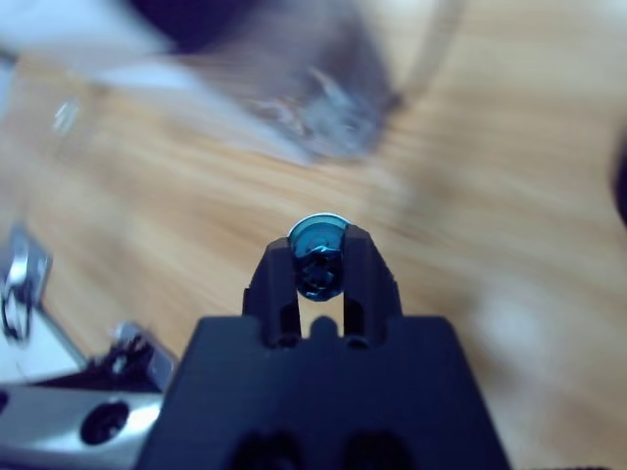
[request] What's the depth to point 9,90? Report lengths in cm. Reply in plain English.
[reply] The depth is 68.2 cm.
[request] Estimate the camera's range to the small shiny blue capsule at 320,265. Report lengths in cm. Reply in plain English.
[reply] I'd estimate 11.1 cm.
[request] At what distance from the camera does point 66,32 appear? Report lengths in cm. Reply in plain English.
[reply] Estimated at 15.5 cm.
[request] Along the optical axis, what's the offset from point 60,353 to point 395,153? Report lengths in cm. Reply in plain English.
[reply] Estimated -21.9 cm.
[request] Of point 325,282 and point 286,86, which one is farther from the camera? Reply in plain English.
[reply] Point 286,86, by depth.
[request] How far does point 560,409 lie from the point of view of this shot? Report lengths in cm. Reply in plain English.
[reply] Approximately 19.7 cm.
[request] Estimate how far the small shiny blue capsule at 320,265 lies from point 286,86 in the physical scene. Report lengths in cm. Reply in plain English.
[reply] 10.6 cm
